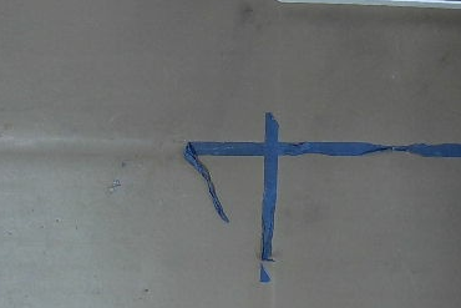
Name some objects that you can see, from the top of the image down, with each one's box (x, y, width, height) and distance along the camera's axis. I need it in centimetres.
1. blue tape: [260, 112, 19, 150], 43.1 cm
2. blue tape: [184, 143, 45, 79], 43.5 cm

